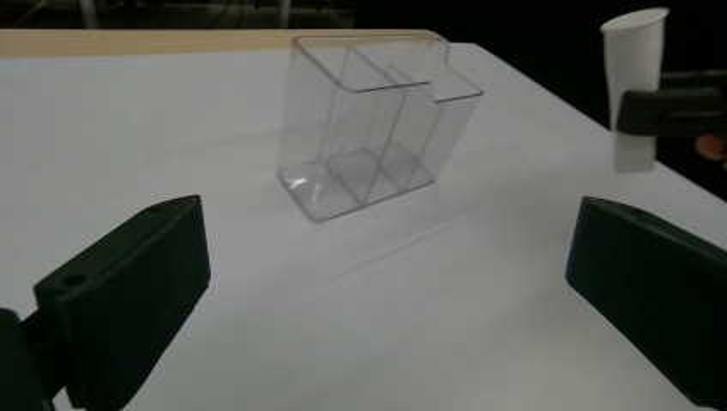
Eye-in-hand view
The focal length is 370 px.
what is distance of the spot at <491, 278> to the camera
(in centimeters) Answer: 26.0 cm
the spot at <630, 374> further than 10 cm from cam
Answer yes or no. Answer: yes
Compared to the spot at <254, 375>, how much farther from the lens is the spot at <408, 110>, in centimeters? Answer: 4.6 cm
When you look at this picture and think about how far things are from the camera, which would you say is nearer, the spot at <182, 31> or the spot at <7, 237>? Answer: the spot at <7, 237>
How far back from the lens is the spot at <331, 40>, in centimeters? Answer: 23.0 cm
how far is the spot at <182, 31> from the spot at <331, 40> in real life
(in centimeters) Answer: 30.4 cm
Determine the distance from the spot at <630, 374> to the spot at <254, 375>. (in centimeters) Answer: 22.7 cm
